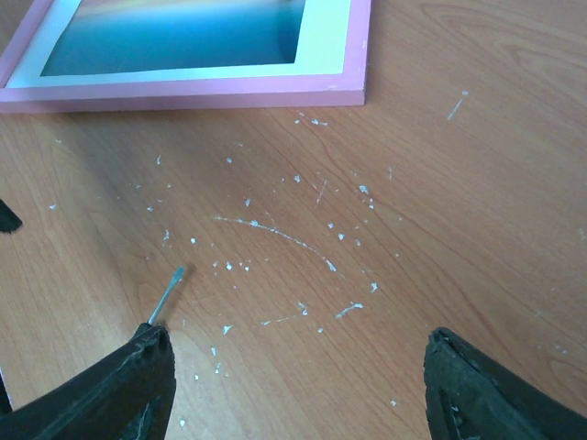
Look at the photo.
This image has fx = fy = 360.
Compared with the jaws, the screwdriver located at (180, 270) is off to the left.
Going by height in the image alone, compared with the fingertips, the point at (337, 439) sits lower.
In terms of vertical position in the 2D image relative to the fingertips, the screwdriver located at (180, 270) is further up.
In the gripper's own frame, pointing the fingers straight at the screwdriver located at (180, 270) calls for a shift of 9.6 cm to the left and 10.0 cm down.
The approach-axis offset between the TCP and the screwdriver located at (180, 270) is 16.8 cm.
